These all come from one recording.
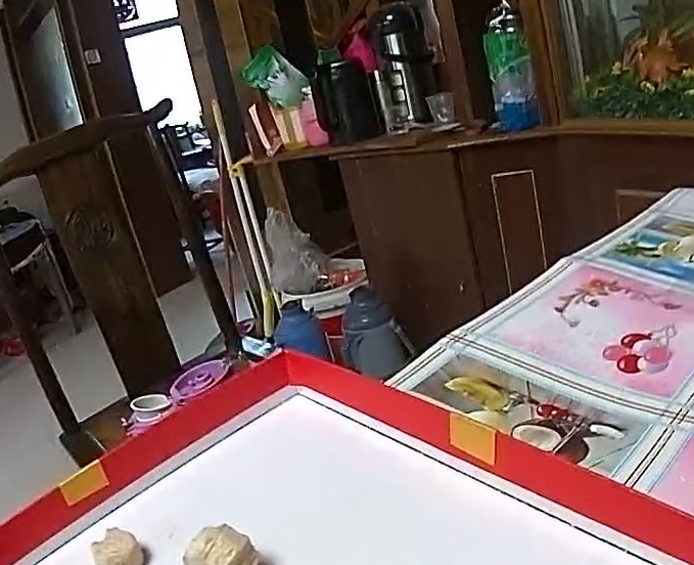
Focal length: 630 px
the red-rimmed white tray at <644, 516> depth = 0.19 meters
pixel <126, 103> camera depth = 3.51 meters
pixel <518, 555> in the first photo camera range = 0.21 meters
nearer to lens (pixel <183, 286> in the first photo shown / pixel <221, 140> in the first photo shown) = Pixel <221, 140> in the first photo shown
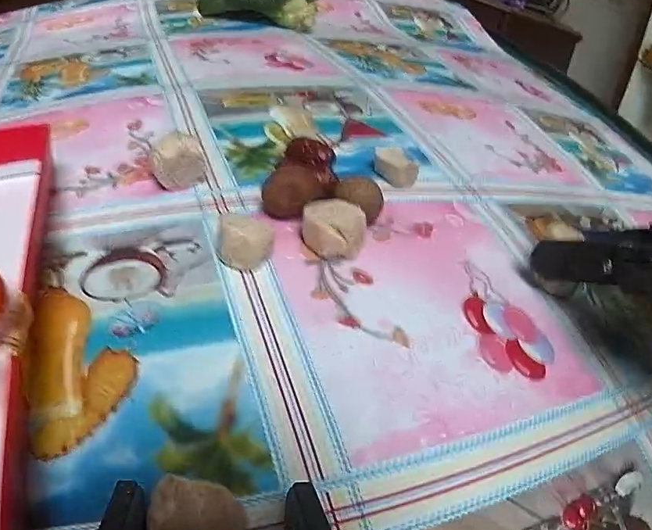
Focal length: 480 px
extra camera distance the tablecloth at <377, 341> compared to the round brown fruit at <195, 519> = 0.07 meters
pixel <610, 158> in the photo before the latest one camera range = 1.32 meters
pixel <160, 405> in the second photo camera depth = 0.14 meters
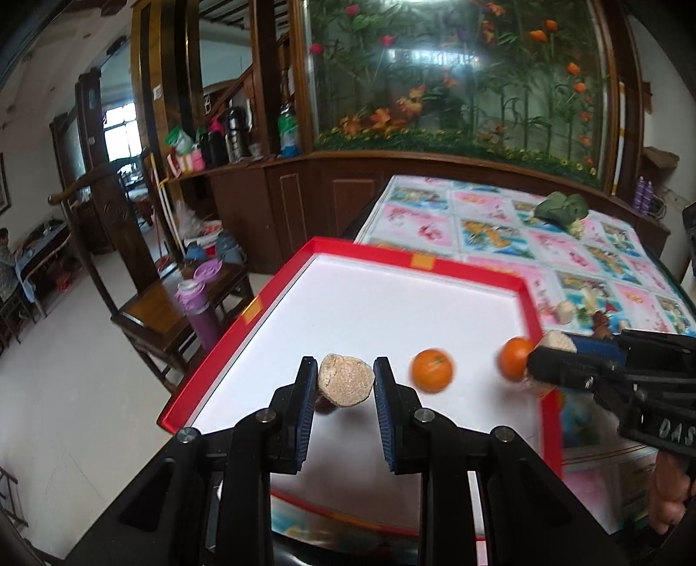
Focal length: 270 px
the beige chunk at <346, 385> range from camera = 0.11 meters
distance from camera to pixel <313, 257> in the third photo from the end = 2.00 meters
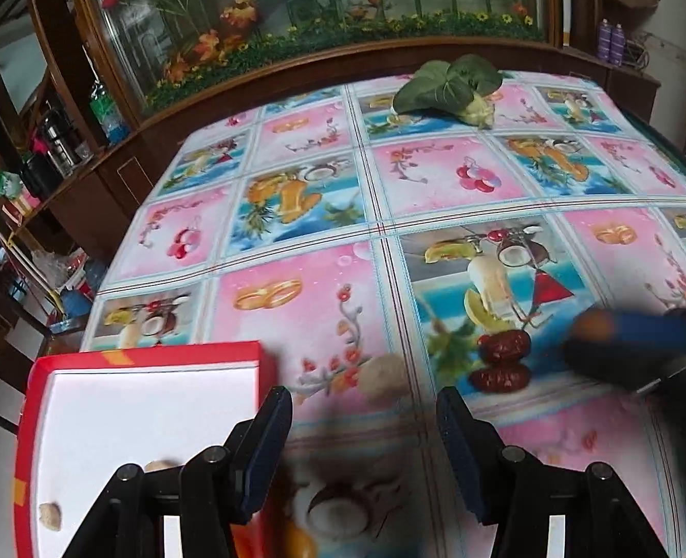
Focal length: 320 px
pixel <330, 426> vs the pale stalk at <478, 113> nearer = Pixel <330, 426>
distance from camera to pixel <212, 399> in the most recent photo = 0.18 meters
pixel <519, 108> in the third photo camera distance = 0.93 meters
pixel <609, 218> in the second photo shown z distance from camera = 0.30 meters
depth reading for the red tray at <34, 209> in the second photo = 0.16 meters
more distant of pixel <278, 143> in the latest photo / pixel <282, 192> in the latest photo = Pixel <278, 143> in the latest photo
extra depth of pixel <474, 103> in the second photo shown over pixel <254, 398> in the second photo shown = 0.25 meters
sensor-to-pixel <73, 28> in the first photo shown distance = 3.27 meters
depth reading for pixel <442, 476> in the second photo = 0.14 meters
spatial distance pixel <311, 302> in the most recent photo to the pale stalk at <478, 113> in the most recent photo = 0.30 meters
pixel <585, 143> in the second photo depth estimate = 0.41 meters
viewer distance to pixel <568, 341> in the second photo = 0.20 meters
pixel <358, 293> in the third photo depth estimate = 0.28 meters
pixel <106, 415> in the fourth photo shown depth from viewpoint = 0.18 meters
